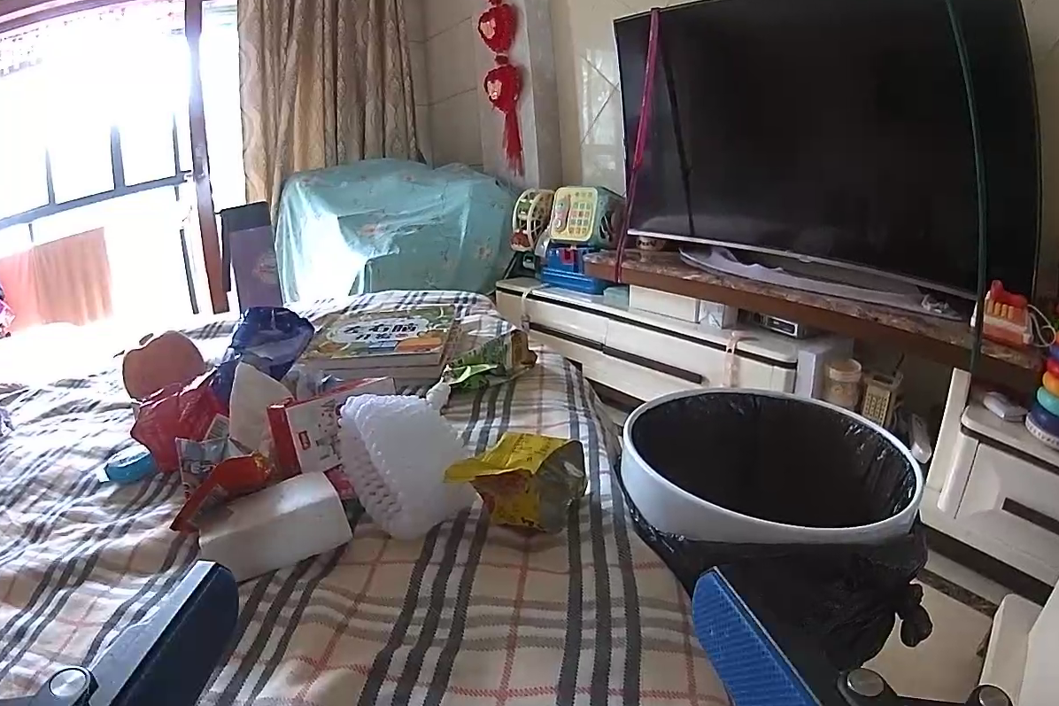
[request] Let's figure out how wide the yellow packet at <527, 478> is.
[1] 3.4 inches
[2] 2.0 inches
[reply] [2]
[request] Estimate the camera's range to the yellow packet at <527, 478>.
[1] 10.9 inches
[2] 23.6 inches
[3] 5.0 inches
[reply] [1]
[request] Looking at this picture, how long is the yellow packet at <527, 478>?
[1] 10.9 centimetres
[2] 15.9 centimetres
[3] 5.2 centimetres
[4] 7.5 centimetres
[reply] [4]
